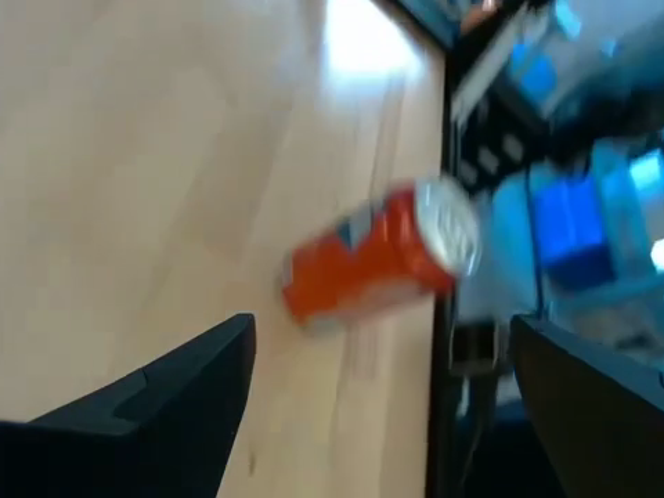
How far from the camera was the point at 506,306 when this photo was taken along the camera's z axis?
209.3 cm

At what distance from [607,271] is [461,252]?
2.52 metres

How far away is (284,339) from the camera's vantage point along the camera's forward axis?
0.29m

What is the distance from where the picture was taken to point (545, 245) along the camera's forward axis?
2.49 metres

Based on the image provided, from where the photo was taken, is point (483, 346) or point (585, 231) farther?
point (585, 231)

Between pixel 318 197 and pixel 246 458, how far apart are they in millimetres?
197

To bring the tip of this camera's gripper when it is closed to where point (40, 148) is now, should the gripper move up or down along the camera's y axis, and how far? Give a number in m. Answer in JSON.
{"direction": "up", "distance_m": 0.074}

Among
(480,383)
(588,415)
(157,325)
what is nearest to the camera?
(588,415)

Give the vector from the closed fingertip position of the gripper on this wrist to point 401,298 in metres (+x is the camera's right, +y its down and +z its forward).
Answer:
(0.026, 0.007, 0.137)

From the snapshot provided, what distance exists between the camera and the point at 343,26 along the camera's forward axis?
47.5cm

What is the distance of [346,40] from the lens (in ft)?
1.53

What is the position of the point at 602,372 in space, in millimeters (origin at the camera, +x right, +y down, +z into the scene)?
(45, 21, 73)

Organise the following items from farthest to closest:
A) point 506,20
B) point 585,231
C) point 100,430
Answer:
point 585,231 → point 506,20 → point 100,430

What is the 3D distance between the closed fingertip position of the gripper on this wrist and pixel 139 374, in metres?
0.06

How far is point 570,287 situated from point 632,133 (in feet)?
6.89

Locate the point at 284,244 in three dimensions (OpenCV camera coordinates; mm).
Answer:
(-34, -3, 321)

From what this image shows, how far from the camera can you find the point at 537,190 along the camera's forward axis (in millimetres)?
2774

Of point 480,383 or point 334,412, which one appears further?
point 480,383

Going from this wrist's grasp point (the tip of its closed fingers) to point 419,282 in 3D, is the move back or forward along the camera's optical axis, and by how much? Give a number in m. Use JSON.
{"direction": "forward", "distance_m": 0.123}

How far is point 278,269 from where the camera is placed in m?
0.31

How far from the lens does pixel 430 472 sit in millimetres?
334

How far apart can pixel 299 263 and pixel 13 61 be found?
19.5 cm

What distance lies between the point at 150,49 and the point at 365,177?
0.649 feet

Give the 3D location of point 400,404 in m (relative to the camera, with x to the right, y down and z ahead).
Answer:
(0.052, 0.118, 0.337)

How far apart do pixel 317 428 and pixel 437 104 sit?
418 mm

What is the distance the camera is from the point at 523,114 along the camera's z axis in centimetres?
67.0

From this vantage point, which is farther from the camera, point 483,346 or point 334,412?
point 483,346
